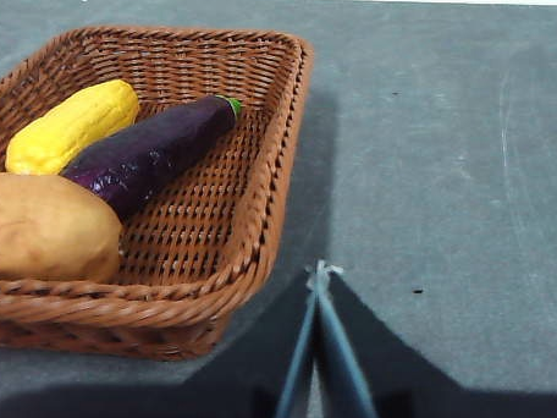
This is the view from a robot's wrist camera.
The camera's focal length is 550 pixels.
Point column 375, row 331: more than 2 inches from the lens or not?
Yes

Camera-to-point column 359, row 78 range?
Somewhere near 19.9 inches.

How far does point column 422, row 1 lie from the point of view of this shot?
The camera is 27.2 inches from point column 422, row 1.

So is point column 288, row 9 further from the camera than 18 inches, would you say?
Yes

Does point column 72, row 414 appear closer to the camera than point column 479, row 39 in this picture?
Yes

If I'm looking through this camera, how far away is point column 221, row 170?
Approximately 14.3 inches.

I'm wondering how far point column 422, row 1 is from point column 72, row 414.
I get 28.6 inches.

